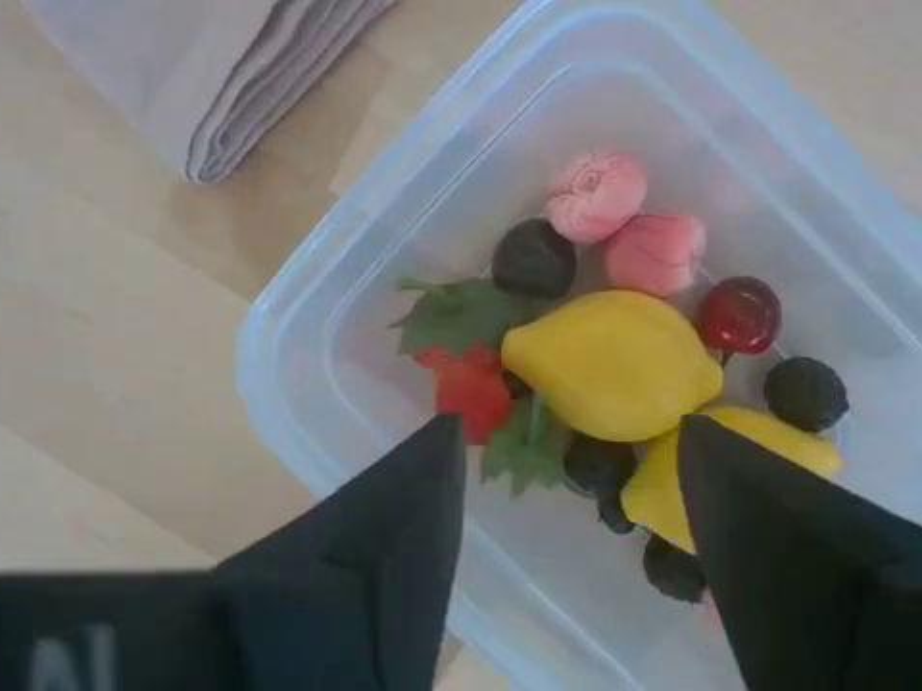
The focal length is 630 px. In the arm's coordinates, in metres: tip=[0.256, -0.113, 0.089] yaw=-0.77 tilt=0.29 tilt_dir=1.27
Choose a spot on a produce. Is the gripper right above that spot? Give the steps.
Produce: pixel (611, 365)
Spot straight below the gripper: (592, 412)
Offset right in the image ≈ 0.004 m
Offset up in the image ≈ 0.011 m
Image right, in the arm's axes = (cos(yaw), sin(yaw)) = (cos(-0.77), sin(-0.77)) = (0.718, -0.696)
Image up, in the arm's axes = (-sin(yaw), cos(yaw)) = (0.696, 0.718)
Move = offset right × image right + offset up × image up = 0.004 × (0.718, -0.696) + 0.011 × (0.696, 0.718) = (0.011, 0.005) m
New position = tip + move = (0.256, -0.113) + (0.011, 0.005) = (0.267, -0.108) m
Length of the move = √(0.011² + 0.005²) = 0.012 m
Lined up (within 0.02 m)? 0.012 < 0.02, so yes
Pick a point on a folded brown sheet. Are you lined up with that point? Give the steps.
Folded brown sheet: pixel (239, 77)
Spot straight below the gripper: (592, 412)
Offset right in the image ≈ -0.107 m
Offset up in the image ≈ 0.090 m
Image right, in the arm's axes = (cos(yaw), sin(yaw)) = (cos(-0.77), sin(-0.77)) = (0.718, -0.696)
Image up, in the arm's axes = (-sin(yaw), cos(yaw)) = (0.696, 0.718)
Move = offset right × image right + offset up × image up = -0.107 × (0.718, -0.696) + 0.090 × (0.696, 0.718) = (-0.014, 0.139) m
New position = tip + move = (0.256, -0.113) + (-0.014, 0.139) = (0.242, 0.026) m
Length of the move = √((-0.014)² + 0.139²) = 0.140 m
Lined up (within 0.02 m)? 0.140 ≥ 0.02, so no
